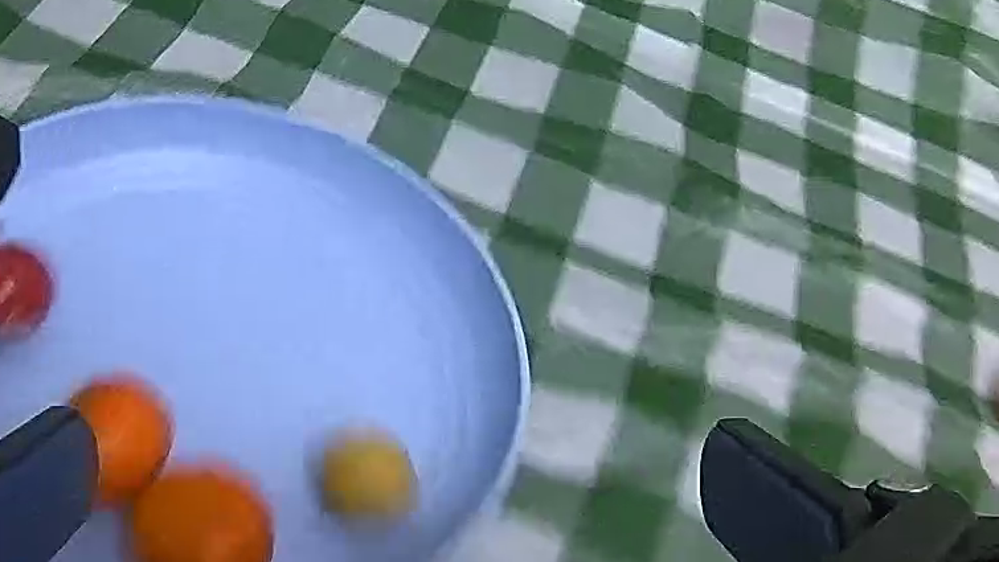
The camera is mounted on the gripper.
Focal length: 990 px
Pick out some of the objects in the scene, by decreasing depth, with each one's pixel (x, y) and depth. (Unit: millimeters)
yellow ball: [368, 476], 266 mm
orange ball: [130, 426], 248 mm

